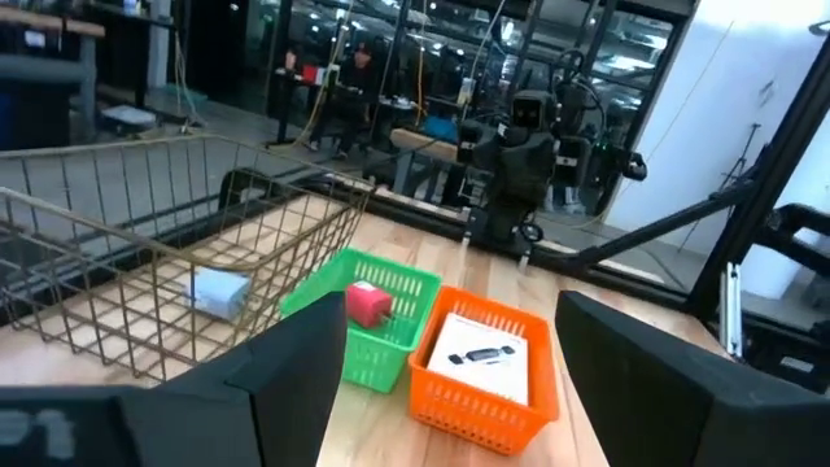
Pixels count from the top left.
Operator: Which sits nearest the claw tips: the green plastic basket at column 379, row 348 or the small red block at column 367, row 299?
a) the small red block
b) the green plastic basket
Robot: b
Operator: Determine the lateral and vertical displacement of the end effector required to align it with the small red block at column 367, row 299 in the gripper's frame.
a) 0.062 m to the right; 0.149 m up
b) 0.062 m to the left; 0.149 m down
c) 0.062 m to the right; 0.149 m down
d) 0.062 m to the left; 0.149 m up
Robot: b
